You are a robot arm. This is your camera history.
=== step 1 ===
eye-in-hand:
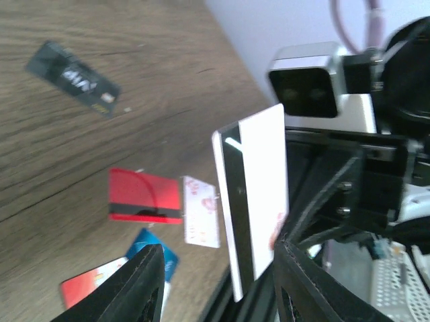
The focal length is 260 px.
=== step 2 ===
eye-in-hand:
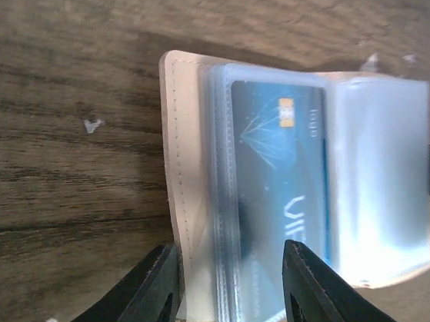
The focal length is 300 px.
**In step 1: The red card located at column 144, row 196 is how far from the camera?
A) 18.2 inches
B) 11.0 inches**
B) 11.0 inches

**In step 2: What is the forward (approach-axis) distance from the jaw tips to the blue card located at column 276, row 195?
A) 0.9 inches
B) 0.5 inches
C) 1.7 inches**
A) 0.9 inches

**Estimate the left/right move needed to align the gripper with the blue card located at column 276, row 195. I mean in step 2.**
0.7 inches right.

